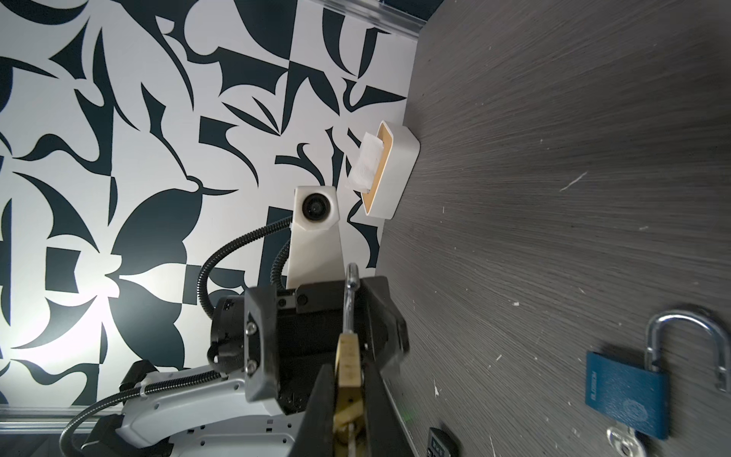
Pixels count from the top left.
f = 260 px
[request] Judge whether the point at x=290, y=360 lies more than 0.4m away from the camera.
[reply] No.
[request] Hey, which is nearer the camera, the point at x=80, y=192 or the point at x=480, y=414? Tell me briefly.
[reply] That's the point at x=480, y=414.
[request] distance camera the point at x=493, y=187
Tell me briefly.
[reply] 0.308m from the camera.
